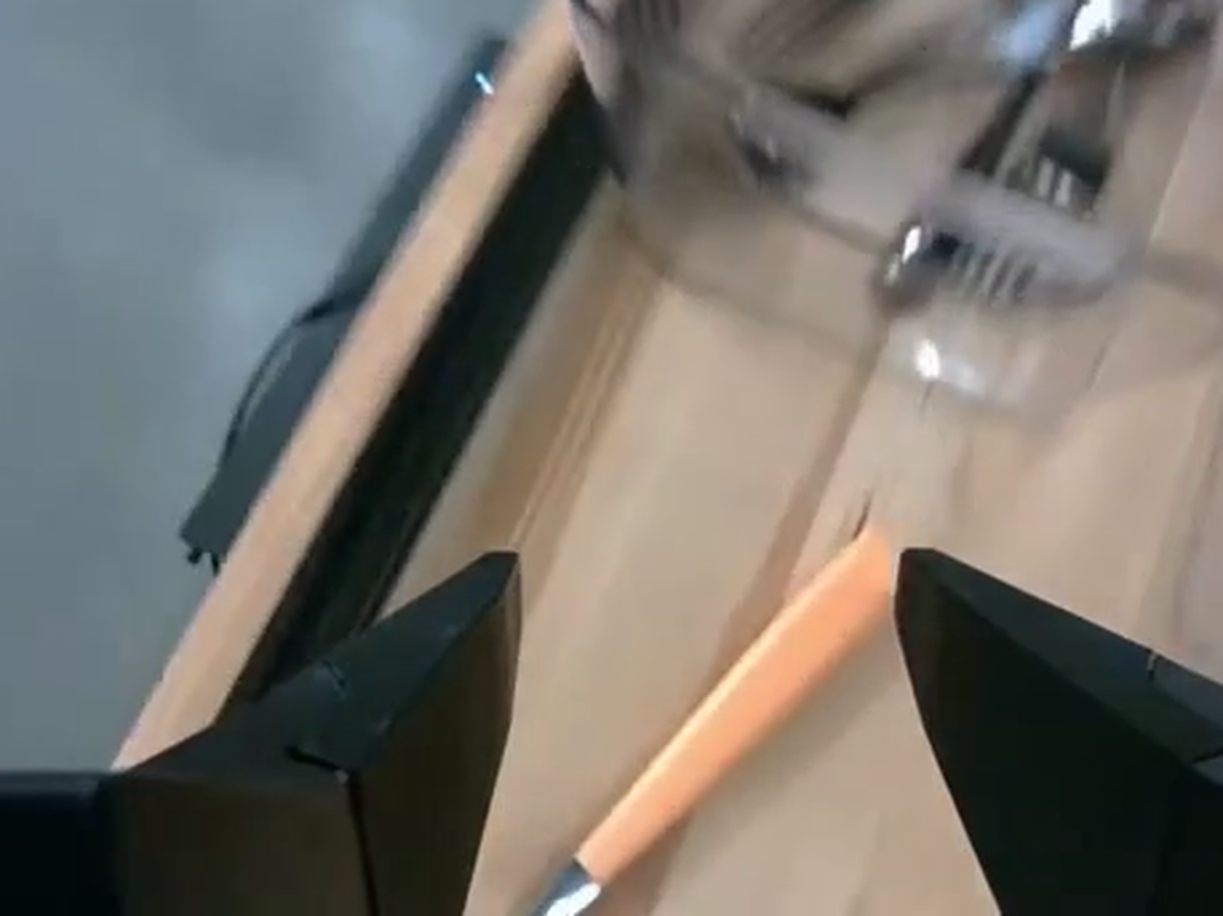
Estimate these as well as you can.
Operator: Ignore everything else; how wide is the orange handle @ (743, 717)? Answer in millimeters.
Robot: 17 millimetres
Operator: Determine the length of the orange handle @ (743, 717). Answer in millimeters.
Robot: 114 millimetres
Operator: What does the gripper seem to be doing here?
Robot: It seems to be reaching for a utensil in a wooden drawer or tray.
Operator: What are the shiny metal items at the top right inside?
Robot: A clear container
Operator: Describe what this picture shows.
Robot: Two dark gripper fingers are over a wooden drawer or tray holding an orange-handled utensil and a clear container with shiny metal items, with a grey surface off to the left.
